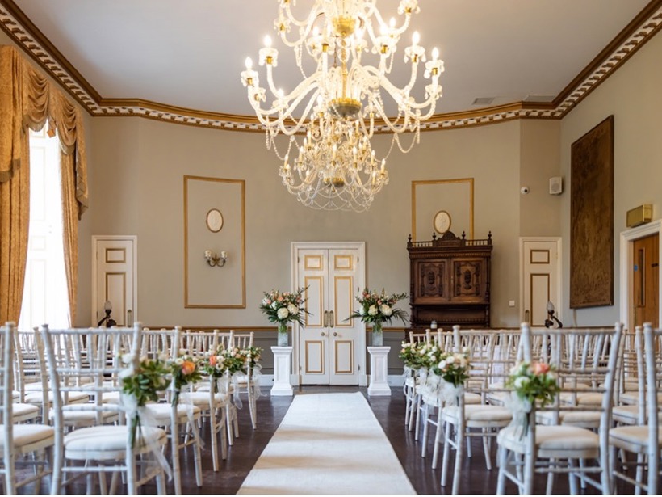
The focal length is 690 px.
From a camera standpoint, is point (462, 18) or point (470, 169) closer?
point (462, 18)

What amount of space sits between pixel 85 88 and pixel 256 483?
7.46 metres

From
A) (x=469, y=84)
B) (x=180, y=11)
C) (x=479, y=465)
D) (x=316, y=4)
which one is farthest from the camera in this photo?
(x=469, y=84)

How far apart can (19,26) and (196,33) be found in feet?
6.50

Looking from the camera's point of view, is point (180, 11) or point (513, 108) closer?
point (180, 11)

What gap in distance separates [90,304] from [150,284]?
0.96 meters

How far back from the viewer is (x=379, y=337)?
403 inches

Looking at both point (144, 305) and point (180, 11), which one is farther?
point (144, 305)

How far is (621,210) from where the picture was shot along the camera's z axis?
8902 millimetres

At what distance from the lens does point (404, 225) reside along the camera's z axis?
463 inches

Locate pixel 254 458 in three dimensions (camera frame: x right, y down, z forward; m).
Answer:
(-0.59, 1.63, 5.32)

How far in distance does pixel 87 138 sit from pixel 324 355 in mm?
5255

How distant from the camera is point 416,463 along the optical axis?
5119mm

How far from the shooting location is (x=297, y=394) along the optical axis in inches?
405

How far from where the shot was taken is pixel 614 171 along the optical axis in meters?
9.12

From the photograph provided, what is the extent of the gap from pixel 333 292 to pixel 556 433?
8.64 meters

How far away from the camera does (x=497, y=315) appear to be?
11110 millimetres

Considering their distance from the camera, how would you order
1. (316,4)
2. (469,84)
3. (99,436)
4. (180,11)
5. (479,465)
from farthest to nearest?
1. (469,84)
2. (180,11)
3. (316,4)
4. (479,465)
5. (99,436)

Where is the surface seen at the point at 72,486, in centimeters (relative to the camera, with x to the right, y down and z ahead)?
(-167, 153, 442)

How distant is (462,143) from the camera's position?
1158cm

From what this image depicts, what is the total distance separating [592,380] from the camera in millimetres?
4685

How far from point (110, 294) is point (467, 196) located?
6046mm

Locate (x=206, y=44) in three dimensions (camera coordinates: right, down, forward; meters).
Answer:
(-1.57, -2.57, 8.64)
